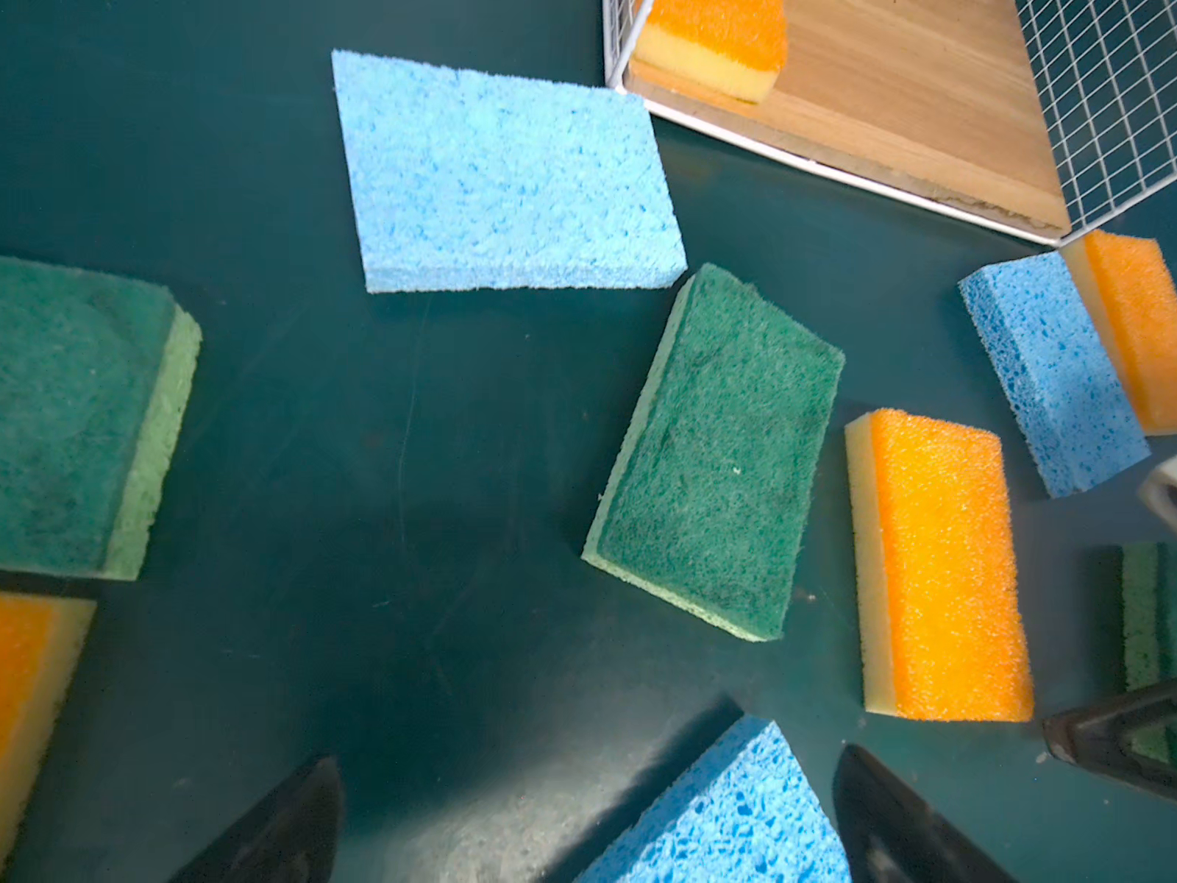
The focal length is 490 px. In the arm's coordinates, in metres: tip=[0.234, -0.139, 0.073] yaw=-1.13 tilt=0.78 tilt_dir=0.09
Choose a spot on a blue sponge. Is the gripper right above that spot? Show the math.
Blue sponge: pixel (730, 809)
Going straight down, the gripper lands at: (521, 692)
Error right in the image ≈ 0.062 m
Error up in the image ≈ -0.032 m
Image right, in the arm's axes = (cos(yaw), sin(yaw)) = (cos(-1.13), sin(-1.13)) = (0.427, -0.904)
Image up, in the arm's axes = (-sin(yaw), cos(yaw)) = (0.904, 0.427)
Move = error right × image right + error up × image up = 0.062 × (0.427, -0.904) + (-0.032) × (0.904, 0.427) = (-0.002, -0.070) m
New position = tip + move = (0.234, -0.139) + (-0.002, -0.070) = (0.232, -0.209) m
Distance to move = √((-0.002)² + (-0.070)²) = 0.070 m
Lined up (within 0.02 m)? 0.070 ≥ 0.02, so no
